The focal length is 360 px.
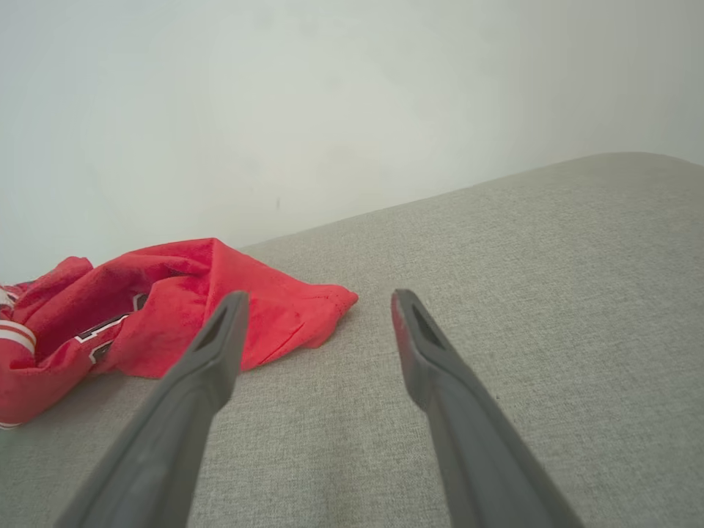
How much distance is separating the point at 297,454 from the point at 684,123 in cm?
71.1

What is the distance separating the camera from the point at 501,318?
223 mm

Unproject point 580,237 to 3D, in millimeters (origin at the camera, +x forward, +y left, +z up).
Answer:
(278, -170, 20)

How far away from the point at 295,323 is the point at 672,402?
19.8 centimetres

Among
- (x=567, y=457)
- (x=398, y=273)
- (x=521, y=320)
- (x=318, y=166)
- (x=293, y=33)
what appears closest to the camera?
(x=567, y=457)

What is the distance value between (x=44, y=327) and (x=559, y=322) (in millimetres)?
331

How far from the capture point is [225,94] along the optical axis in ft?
1.728

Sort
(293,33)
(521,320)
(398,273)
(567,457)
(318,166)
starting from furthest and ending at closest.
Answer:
1. (318,166)
2. (293,33)
3. (398,273)
4. (521,320)
5. (567,457)

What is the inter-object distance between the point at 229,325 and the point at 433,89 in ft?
1.750

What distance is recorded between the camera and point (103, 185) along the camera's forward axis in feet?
1.880

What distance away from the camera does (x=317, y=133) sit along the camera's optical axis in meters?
0.552

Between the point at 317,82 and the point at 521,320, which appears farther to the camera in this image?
the point at 317,82

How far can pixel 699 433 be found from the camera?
0.483 feet

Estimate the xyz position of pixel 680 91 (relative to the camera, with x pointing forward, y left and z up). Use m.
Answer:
(0.538, -0.469, 0.246)

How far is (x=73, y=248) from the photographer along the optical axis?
0.616 metres

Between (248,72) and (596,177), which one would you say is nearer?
(596,177)

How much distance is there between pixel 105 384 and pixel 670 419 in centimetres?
33.9

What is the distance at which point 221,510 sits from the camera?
6.32 inches

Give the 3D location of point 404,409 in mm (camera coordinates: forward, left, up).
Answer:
(185, -27, -76)

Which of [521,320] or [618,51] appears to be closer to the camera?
[521,320]

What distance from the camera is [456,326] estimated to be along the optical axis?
22.5 centimetres

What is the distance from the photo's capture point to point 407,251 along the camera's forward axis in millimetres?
315

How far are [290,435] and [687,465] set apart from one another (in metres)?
0.173
